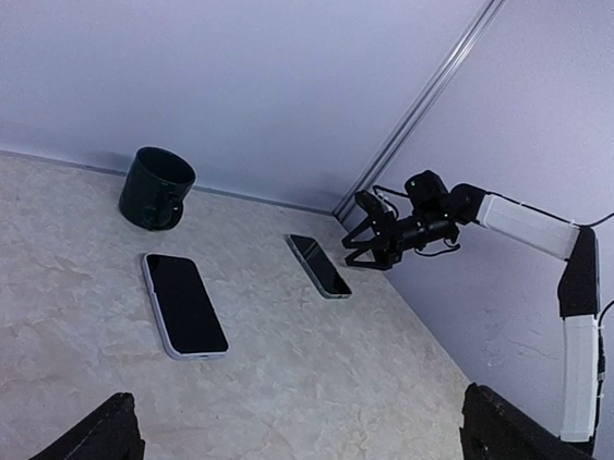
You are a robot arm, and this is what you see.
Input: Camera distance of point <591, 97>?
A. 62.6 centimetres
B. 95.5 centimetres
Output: A
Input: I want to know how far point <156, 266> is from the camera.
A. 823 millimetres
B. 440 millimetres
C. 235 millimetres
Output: B
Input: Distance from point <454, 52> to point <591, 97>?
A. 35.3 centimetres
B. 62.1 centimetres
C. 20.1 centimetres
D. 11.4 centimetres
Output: A
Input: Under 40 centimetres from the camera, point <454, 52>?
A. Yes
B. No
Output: B
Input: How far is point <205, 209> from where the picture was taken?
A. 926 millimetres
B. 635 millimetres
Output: B
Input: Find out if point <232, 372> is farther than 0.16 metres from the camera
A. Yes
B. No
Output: A
